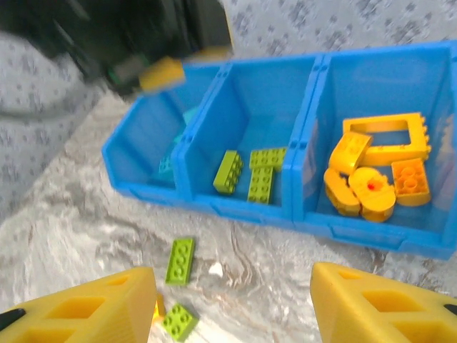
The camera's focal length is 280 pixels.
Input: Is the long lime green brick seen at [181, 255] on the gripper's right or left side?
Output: Left, that's it.
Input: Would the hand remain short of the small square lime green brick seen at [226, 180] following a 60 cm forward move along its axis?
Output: no
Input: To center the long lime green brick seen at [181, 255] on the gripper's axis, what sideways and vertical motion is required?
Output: You'd move 6.8 cm left and 20.4 cm down.
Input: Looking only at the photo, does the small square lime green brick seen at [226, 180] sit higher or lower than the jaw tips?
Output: In the photo, the small square lime green brick seen at [226, 180] appears higher than the jaw tips.
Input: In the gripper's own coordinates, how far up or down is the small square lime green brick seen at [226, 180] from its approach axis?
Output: Shift 11.7 cm down.
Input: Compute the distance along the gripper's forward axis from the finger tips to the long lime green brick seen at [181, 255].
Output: I'd say 23.8 cm.
